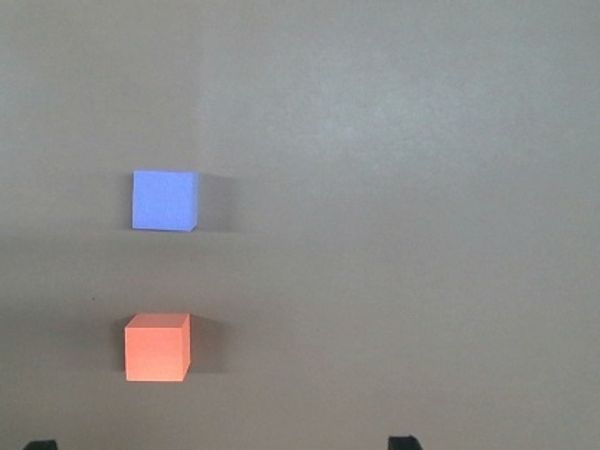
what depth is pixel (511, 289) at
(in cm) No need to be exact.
65

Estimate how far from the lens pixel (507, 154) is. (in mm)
631

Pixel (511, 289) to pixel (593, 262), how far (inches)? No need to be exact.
4

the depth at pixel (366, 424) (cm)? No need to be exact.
66

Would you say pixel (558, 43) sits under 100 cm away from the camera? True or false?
true

